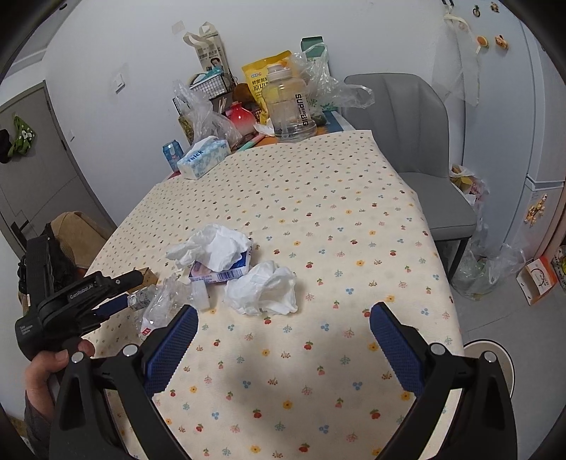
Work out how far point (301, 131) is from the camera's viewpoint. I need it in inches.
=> 20.6
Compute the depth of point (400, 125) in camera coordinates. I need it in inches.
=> 29.0
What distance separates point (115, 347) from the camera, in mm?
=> 205
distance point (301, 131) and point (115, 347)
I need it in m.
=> 0.609
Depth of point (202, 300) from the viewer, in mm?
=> 213
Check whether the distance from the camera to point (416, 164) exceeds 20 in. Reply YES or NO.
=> YES
